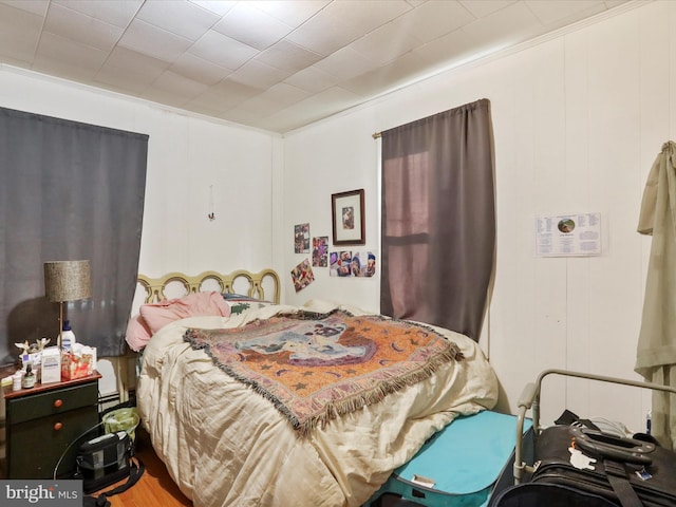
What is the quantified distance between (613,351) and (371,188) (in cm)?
191

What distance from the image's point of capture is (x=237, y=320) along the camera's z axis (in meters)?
2.73

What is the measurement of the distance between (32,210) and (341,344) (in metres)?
2.21

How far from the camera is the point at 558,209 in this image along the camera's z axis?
2.09 m

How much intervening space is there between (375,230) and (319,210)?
72 centimetres

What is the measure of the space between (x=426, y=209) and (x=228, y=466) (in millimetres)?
1928

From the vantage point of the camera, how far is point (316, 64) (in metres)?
2.46

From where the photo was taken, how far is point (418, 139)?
8.77ft

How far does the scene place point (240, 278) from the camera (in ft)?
11.8

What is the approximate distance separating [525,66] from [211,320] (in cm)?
258

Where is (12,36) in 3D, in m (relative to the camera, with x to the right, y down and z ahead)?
(-1.82, -1.21, 2.10)

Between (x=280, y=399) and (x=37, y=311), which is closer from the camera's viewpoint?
(x=280, y=399)

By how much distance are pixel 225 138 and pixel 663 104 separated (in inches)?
124

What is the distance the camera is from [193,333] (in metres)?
2.39

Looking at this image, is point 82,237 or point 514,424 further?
point 82,237

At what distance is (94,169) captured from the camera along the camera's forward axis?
2.71 meters

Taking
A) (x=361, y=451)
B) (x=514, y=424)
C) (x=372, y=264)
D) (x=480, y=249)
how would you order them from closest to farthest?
(x=361, y=451)
(x=514, y=424)
(x=480, y=249)
(x=372, y=264)

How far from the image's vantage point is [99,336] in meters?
2.72

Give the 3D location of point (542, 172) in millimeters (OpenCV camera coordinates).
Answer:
(1175, -465, 2154)

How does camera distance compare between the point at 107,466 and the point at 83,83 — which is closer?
the point at 107,466

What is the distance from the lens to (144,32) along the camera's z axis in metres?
2.06

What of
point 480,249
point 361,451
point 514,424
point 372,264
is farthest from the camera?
point 372,264

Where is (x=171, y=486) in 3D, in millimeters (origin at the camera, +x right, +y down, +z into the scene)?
(-961, 1345, 2164)
